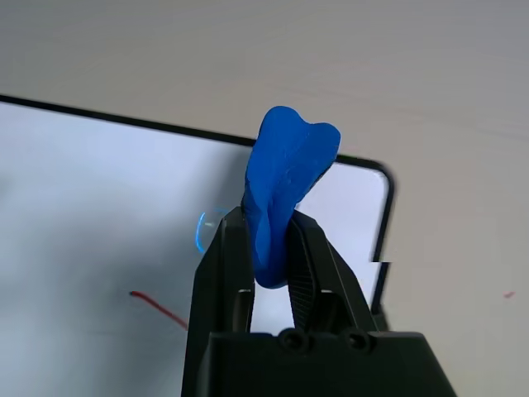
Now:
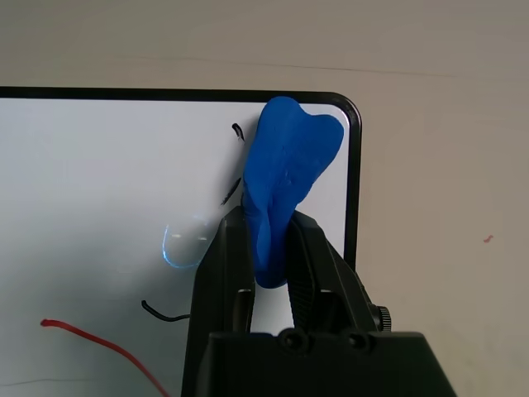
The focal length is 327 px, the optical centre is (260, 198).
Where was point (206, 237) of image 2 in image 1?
hidden
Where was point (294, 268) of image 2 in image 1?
on the gripper
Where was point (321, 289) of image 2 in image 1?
on the gripper
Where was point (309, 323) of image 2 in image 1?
on the gripper
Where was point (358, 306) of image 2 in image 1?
on the gripper
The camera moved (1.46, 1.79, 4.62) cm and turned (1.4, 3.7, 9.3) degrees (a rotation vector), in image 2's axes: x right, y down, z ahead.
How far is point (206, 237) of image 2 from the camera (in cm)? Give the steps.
In image 1: hidden, so can't triangulate
Depth ≈ 17.7 cm
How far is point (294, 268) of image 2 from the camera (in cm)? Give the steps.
In image 1: it moves with the camera, so can't triangulate
Depth ≈ 11.3 cm
